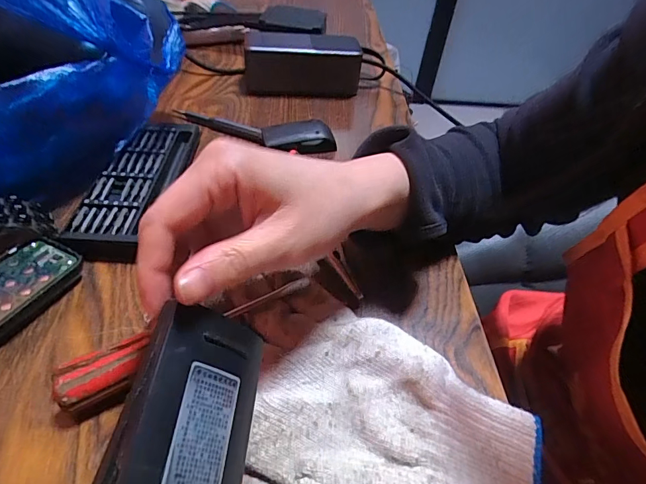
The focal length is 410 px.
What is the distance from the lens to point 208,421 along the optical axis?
14.6 cm

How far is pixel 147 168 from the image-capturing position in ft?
1.07

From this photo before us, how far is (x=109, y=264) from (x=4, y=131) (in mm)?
105

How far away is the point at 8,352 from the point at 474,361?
0.27 meters

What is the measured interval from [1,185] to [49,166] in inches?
1.22

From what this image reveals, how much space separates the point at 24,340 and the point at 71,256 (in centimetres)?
5.5

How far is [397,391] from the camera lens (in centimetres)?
21.8

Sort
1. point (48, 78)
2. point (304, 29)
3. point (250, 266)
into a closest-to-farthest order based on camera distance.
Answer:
1. point (250, 266)
2. point (48, 78)
3. point (304, 29)

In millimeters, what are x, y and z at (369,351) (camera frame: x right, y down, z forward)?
(26, 61, 226)

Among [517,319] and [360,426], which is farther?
[517,319]

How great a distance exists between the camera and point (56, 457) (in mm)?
191

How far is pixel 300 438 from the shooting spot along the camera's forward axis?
20.1cm

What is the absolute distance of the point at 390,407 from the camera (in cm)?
21.2

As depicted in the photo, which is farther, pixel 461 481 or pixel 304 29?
pixel 304 29

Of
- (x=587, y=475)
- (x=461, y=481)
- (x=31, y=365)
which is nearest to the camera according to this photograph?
(x=461, y=481)

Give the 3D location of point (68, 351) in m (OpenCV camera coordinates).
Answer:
(-0.142, 0.061, 0.228)

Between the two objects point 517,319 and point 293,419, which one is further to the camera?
point 517,319

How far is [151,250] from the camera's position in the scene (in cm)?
16.1

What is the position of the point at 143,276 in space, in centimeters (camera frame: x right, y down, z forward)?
(-7.1, 1.3, 16.1)

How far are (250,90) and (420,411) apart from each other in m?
0.38

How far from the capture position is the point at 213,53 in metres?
0.52

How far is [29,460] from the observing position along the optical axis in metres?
0.19
